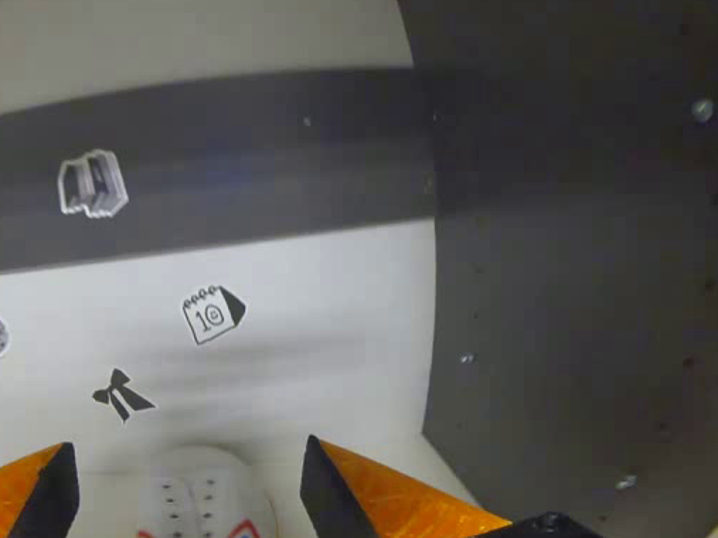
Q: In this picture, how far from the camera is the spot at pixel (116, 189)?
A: roughly 9.3 inches
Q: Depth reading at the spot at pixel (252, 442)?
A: roughly 12.3 inches
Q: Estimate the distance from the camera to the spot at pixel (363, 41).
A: roughly 11.1 inches
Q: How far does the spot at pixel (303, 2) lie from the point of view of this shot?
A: roughly 10.3 inches
